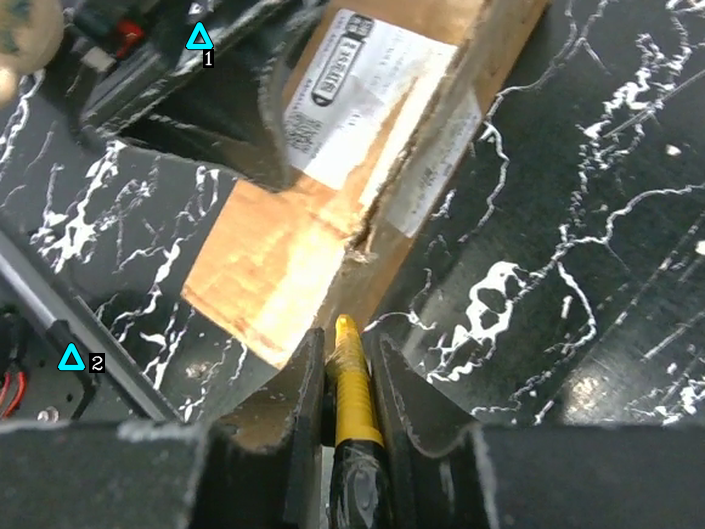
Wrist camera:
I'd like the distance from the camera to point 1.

0.143 m

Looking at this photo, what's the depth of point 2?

0.355 m

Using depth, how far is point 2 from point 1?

0.302 m

